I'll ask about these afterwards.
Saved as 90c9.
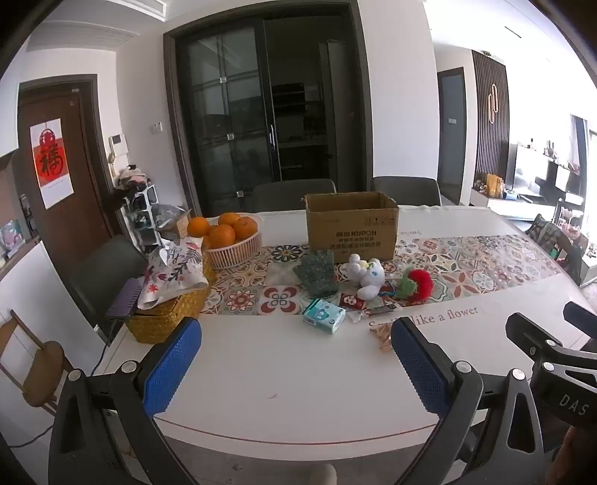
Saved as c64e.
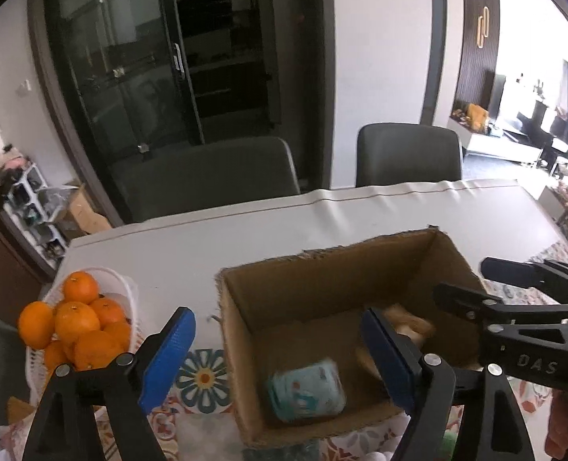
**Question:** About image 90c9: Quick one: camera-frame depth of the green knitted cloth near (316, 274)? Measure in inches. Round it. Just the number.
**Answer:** 20

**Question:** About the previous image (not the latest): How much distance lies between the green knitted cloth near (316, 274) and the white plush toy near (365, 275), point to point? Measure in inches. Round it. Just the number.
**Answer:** 4

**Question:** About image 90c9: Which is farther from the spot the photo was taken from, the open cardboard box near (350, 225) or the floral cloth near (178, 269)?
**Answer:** open cardboard box

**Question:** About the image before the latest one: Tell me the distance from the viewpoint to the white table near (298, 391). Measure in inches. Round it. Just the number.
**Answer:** 13

